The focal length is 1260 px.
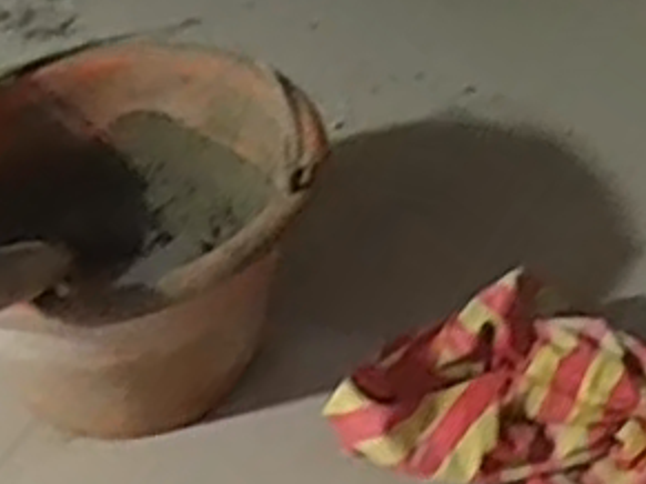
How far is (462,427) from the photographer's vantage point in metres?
0.744

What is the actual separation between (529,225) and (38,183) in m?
0.357

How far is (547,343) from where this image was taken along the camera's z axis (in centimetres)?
76.2

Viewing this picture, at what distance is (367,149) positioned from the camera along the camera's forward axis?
3.162 feet

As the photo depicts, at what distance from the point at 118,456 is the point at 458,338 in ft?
0.730

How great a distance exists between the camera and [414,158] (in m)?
0.962

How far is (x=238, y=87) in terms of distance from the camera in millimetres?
818

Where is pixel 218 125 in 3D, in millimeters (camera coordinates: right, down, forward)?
(-66, -76, 830)

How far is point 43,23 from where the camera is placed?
3.777ft

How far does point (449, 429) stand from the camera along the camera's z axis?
744mm

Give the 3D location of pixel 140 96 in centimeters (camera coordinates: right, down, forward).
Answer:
(-11.7, -9.7, 84.8)

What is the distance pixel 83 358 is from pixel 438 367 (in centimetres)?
20.5

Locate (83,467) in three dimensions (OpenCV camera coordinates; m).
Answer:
(-0.142, 0.135, 0.808)

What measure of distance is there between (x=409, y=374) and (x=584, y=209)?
9.58 inches

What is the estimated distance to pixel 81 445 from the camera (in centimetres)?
81.8

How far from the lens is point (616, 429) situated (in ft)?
2.454
